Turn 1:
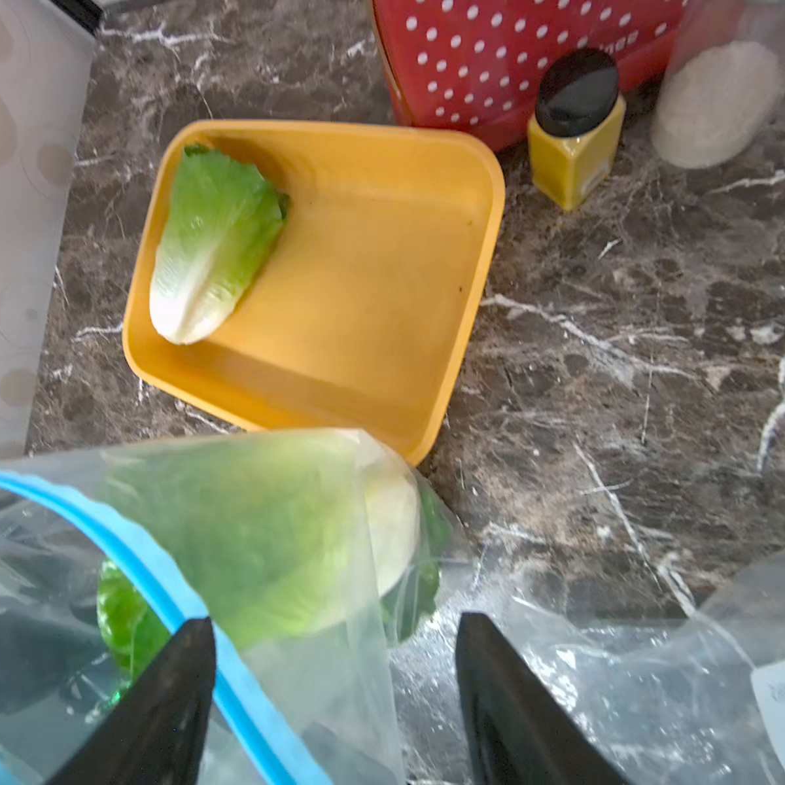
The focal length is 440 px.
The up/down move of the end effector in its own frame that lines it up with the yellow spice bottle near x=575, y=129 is 0.100 m up.
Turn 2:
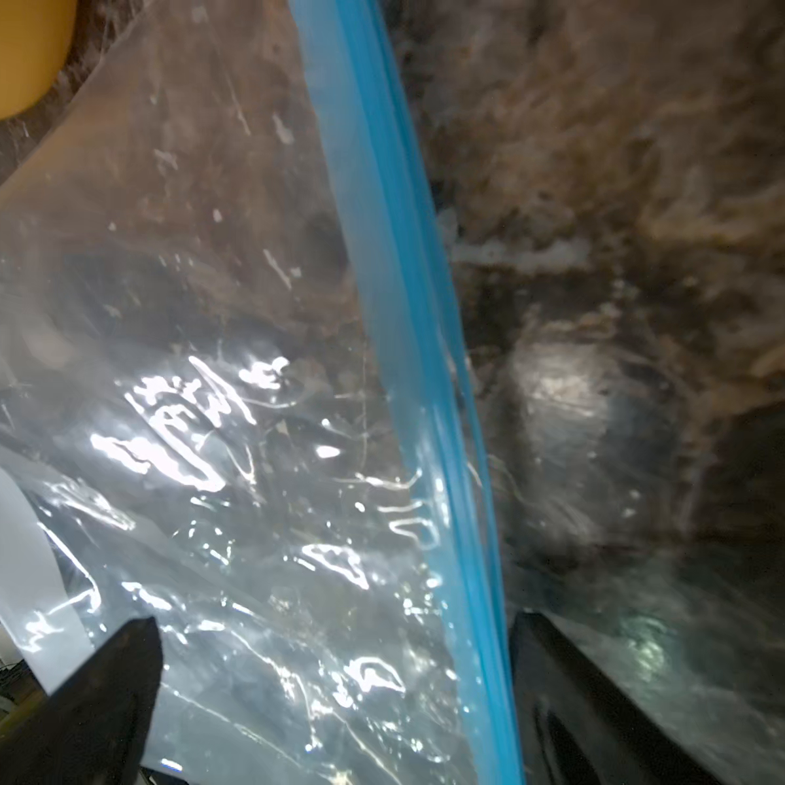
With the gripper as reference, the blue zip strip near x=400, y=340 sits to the right.
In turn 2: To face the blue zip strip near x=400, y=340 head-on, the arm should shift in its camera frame up.
